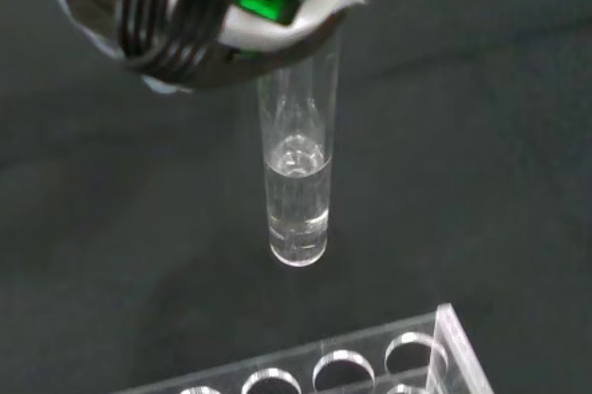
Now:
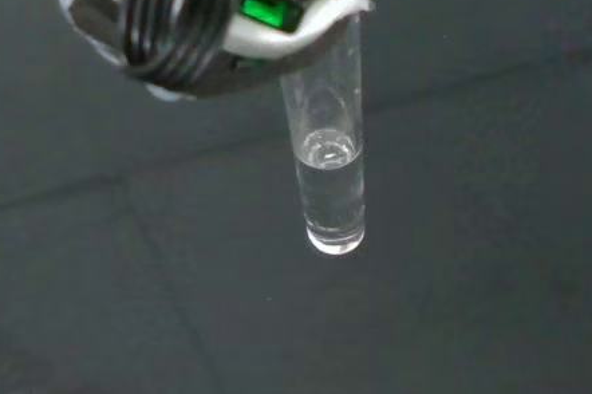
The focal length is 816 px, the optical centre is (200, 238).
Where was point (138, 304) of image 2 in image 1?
[516, 206]
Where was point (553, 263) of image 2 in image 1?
out of view
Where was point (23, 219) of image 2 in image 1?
[357, 102]
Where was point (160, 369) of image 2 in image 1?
[557, 286]
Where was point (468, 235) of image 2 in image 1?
out of view
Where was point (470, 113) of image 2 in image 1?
out of view
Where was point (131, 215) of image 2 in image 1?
[492, 100]
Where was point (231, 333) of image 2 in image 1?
out of view
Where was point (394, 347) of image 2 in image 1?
out of view
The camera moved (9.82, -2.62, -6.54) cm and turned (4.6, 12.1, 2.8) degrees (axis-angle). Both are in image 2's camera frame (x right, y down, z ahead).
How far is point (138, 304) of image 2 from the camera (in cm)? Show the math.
In image 1: (516, 206)
Lens distortion: small
Corrected for the turn = (516, 206) rotated by (-4.6, -12.1, -2.8) degrees = (330, 261)
Parallax in x = 330 - 138 = 192 px
Pixels from centre = 330 - 200 = 130 px
Depth = (focal length * move right - pixels from centre * move ahead) / parallax = (816 * 9.82 - 130 * (-6.54)) / 192 = (8013.12 - (-850.2)) / 192 = 8863.32 / 192 = 46.2 cm
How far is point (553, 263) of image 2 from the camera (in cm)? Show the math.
In image 1: out of view, so can't triangulate
Depth: about 48.5 cm
